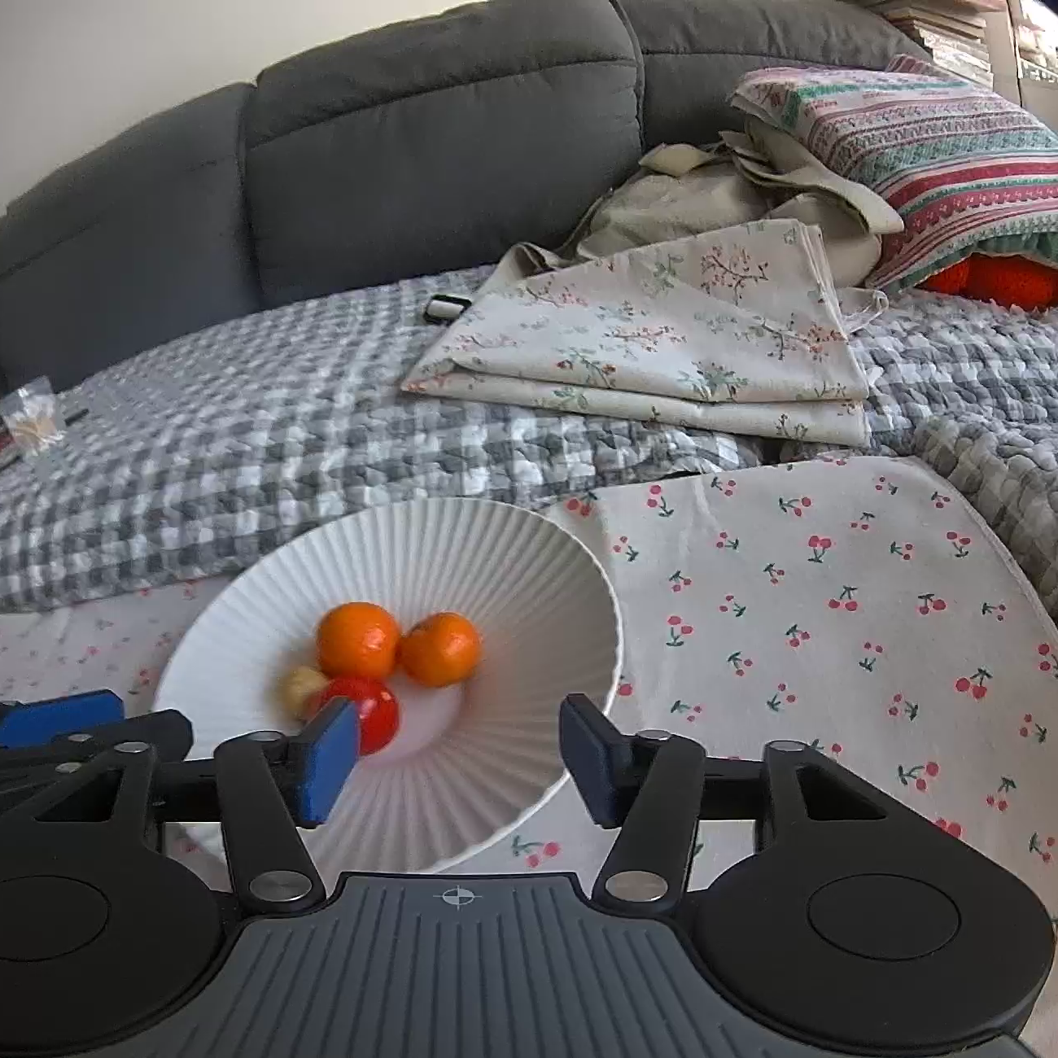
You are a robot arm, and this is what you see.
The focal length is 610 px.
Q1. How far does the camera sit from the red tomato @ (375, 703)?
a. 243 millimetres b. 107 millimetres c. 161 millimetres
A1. a.

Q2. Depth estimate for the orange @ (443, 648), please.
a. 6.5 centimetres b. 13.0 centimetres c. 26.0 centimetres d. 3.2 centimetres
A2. c.

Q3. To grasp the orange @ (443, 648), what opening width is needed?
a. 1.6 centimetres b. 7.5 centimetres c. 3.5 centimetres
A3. c.

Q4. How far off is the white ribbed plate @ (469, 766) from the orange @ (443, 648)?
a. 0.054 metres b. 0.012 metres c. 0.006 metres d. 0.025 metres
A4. a.

